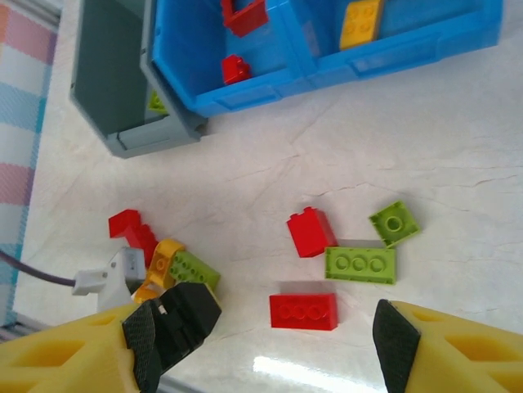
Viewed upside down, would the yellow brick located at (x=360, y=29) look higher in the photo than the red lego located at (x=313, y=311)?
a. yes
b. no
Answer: b.
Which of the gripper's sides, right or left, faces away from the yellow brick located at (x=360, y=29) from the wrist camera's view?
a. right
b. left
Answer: b.
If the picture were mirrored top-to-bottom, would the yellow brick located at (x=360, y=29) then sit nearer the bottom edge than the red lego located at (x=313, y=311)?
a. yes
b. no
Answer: a.
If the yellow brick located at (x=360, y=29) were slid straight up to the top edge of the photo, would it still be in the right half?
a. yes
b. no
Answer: a.
